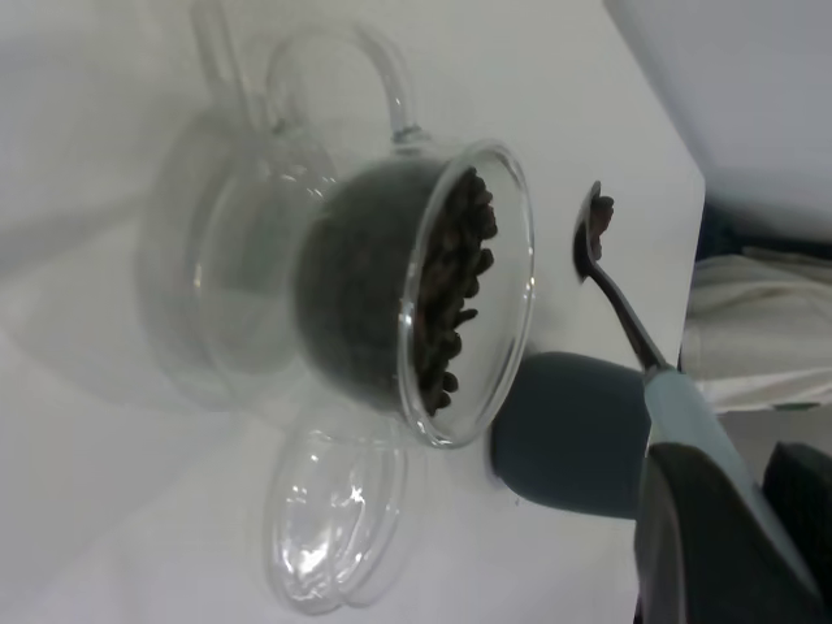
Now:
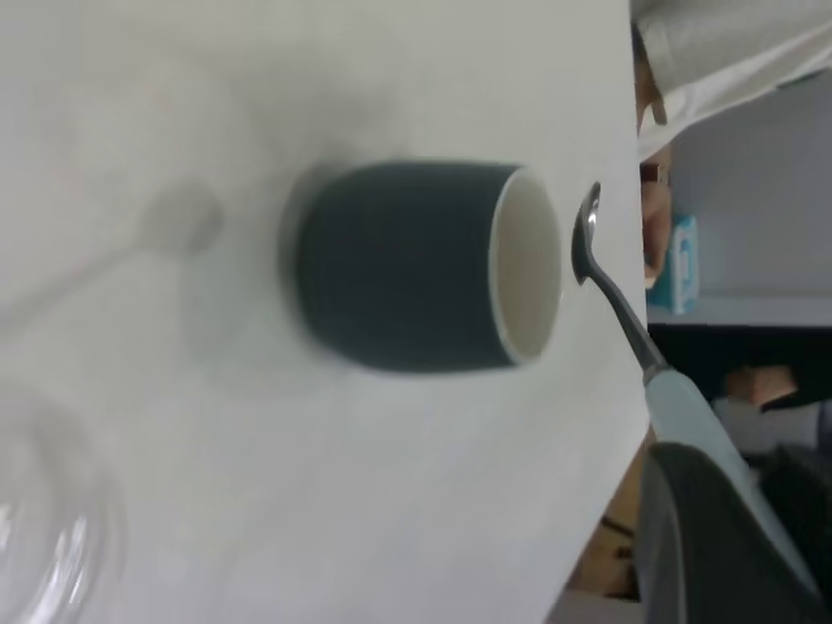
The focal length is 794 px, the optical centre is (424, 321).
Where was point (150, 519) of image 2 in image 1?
[384, 539]
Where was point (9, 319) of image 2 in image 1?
hidden
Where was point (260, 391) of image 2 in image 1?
[449, 484]
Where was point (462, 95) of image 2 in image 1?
[587, 331]
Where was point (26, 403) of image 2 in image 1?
[372, 429]
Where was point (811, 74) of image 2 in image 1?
[808, 403]
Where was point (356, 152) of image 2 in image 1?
[532, 346]
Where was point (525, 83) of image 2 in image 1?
[618, 338]
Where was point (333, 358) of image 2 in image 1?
[484, 482]
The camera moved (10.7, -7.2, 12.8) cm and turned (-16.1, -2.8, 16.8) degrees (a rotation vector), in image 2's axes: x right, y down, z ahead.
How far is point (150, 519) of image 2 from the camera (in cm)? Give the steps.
In image 1: (384, 539)
Lens distortion: small
With the camera's turn undone = (384, 539) rotated by (16.1, 2.8, -16.8) degrees = (454, 310)
Shift in x = 454 - 150 = 304 px
Pixels from centre = 454 - 424 = 30 px
Depth = (focal length × move right - pixels from centre × move ahead) / shift = (794 × 10.7 - 30 × 12.8) / 304 = (8495.8 - 384) / 304 = 8111.8 / 304 = 26.7 cm
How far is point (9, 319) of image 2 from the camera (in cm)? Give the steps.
In image 1: hidden, so can't triangulate
Depth by eye ≈ 22.2 cm
